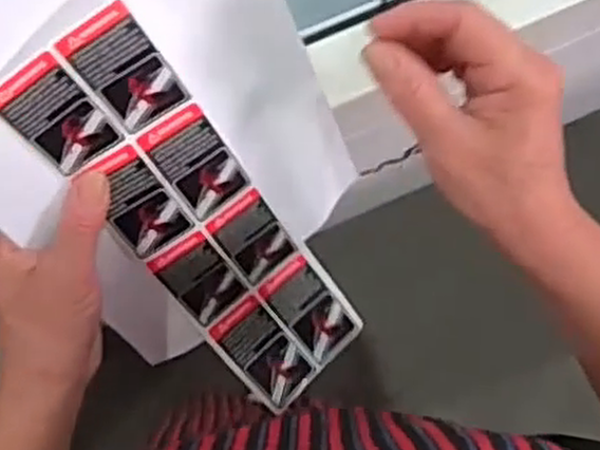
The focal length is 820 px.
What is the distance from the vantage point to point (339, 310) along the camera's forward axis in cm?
50.2

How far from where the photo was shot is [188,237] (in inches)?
17.04

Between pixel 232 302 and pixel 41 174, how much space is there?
0.148 meters

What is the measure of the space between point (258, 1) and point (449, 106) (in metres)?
0.110

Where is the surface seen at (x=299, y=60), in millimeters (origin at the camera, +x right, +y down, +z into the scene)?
(0, -88, 437)

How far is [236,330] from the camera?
48.5 centimetres

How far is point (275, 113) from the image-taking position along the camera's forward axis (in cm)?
44.3

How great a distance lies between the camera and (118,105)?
37.0 centimetres

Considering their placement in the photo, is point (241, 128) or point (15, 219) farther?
point (241, 128)

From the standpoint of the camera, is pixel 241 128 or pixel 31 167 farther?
pixel 241 128

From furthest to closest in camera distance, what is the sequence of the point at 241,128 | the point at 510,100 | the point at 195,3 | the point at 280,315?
the point at 280,315 > the point at 241,128 > the point at 195,3 > the point at 510,100

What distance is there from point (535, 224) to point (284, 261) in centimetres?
17.1

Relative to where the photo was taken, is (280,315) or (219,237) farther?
(280,315)

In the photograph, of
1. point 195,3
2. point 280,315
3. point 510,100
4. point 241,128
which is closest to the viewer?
point 510,100

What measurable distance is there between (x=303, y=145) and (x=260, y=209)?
4.9 cm

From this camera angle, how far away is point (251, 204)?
438mm

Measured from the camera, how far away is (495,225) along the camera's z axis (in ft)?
1.149

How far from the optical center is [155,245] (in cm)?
42.5

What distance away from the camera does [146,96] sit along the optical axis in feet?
1.221

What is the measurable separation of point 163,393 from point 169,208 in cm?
86.4

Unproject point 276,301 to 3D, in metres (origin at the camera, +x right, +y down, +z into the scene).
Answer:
(-0.014, 0.046, 0.489)

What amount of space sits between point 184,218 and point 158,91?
7.7 cm

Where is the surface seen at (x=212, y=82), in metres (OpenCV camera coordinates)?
(-0.042, -0.069, 0.395)
